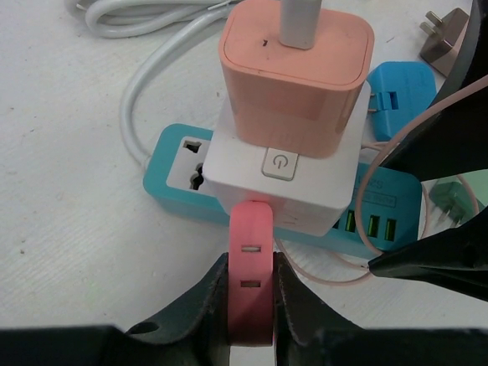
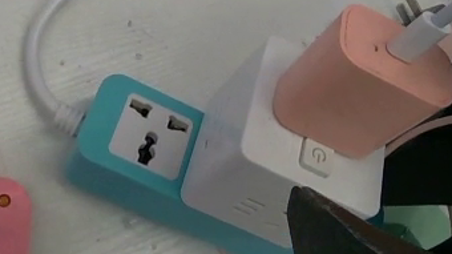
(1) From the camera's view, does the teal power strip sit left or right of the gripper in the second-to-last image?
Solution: Right.
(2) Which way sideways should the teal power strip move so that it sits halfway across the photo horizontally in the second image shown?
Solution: Right.
